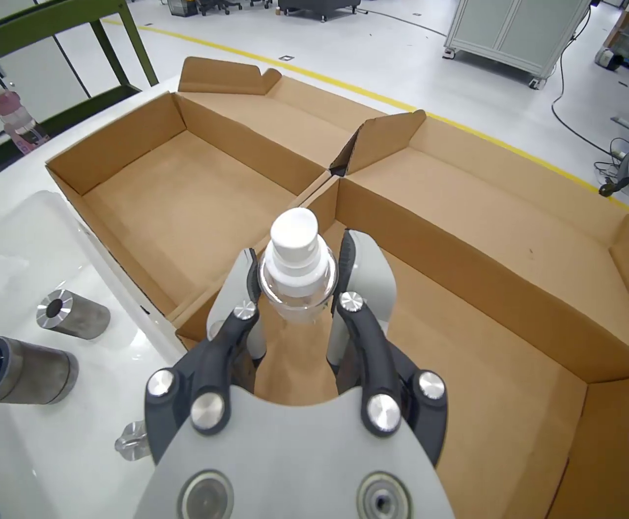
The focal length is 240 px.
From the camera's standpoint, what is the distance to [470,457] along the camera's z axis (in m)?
0.174

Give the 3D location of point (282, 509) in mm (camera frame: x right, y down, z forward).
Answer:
(-4, 50, 42)

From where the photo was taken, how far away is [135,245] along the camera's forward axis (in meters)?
0.293

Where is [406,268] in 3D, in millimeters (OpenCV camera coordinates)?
(115, 18, 261)

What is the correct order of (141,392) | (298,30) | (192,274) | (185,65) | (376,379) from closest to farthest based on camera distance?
1. (376,379)
2. (141,392)
3. (192,274)
4. (185,65)
5. (298,30)

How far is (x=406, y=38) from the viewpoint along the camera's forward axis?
84.67 inches

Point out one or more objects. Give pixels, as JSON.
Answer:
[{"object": "small clear spray bottle", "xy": [295, 290]}]

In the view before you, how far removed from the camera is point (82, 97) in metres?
1.367

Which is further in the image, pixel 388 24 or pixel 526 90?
pixel 388 24

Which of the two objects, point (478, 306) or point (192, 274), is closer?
point (478, 306)

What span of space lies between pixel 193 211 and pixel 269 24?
3.329m

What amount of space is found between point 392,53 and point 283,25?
1377 millimetres

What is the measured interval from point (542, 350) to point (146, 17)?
5208mm

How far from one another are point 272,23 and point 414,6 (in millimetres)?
1917

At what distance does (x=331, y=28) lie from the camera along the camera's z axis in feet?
7.670

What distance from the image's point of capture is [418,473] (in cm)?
4.7

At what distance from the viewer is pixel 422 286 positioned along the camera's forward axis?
0.249 meters

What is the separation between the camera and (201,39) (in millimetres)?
2365
